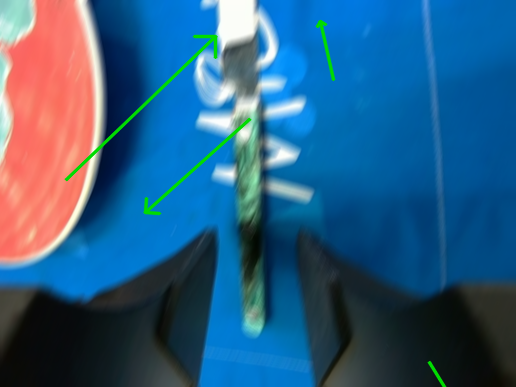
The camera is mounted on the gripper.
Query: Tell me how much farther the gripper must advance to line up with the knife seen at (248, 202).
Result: 1.1 cm
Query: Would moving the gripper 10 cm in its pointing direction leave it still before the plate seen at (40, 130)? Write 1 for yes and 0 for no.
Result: 0
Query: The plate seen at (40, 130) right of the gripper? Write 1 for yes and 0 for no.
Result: 0
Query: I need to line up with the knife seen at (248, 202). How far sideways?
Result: left 0.3 cm
